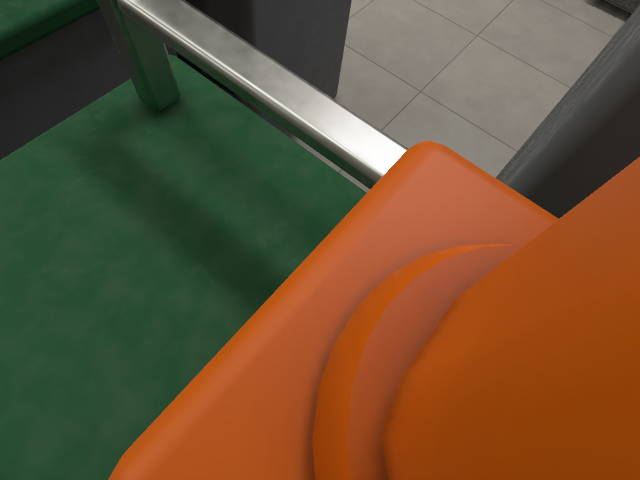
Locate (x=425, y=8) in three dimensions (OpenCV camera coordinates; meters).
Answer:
(0.613, -1.346, 2.269)

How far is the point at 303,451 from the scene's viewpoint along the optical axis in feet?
0.521

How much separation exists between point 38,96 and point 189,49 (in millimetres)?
692

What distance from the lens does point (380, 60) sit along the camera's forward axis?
2.042m

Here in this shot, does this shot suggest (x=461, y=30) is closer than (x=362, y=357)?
No

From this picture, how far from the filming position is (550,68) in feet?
6.978

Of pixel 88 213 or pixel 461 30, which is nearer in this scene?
pixel 88 213

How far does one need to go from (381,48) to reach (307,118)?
1.918m

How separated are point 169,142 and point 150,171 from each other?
6.4cm

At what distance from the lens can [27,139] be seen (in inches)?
37.73

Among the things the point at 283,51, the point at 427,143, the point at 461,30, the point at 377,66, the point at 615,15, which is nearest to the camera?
the point at 427,143

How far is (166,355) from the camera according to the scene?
0.511 meters

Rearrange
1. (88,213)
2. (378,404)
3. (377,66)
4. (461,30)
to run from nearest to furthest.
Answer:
(378,404), (88,213), (377,66), (461,30)

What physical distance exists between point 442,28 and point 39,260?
2.323 metres

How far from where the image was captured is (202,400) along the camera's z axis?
16.5cm

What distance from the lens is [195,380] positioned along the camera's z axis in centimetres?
17.5

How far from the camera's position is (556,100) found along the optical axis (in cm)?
202.0

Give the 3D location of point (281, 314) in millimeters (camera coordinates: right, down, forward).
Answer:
(-18, 35, 184)

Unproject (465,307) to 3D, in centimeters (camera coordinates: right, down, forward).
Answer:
(4.8, 2.2, 12.9)

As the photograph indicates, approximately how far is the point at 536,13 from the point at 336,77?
4.909 feet

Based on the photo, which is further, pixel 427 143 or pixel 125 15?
pixel 125 15

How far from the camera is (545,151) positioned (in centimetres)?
46.9

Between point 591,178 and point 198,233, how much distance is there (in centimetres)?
51.7
